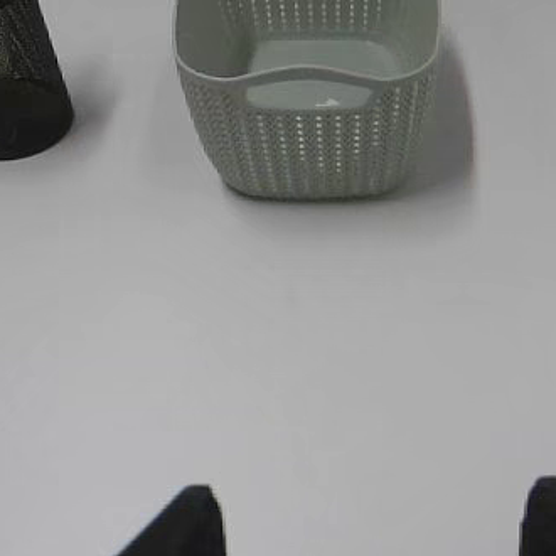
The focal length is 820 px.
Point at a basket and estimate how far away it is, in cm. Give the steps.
Position in the image: (299, 76)
Opposite edges: (186, 99), (432, 99)
Apparent size = 432 − 186 = 246 px
Physical size ≈ 13.1 cm
Depth = focal length × physical size / apparent size = 820 × 13.1 / 246 = 43.7 cm
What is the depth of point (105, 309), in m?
0.44
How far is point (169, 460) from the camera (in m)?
0.38
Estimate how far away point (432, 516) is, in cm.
36.3
